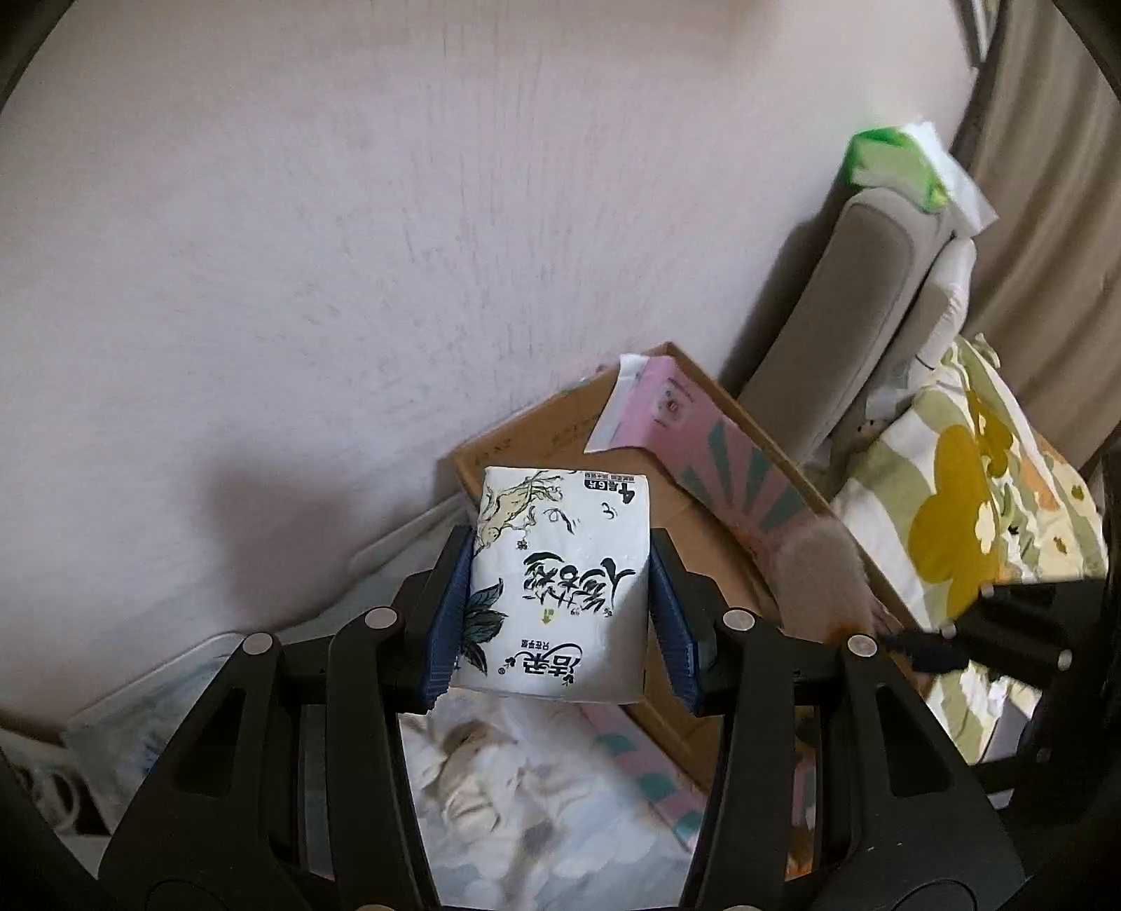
[request] Compare the open cardboard box at (689, 514) with the white tissue pack at (561, 582): which one is closer to the camera?
[reply] The white tissue pack
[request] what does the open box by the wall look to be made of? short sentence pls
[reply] It looks like brown cardboard.
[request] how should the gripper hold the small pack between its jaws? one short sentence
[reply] Squeeze it lightly from both sides, since it's soft and crushes easily.
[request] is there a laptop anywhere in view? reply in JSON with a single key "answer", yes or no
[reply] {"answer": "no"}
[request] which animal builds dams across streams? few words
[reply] The beaver
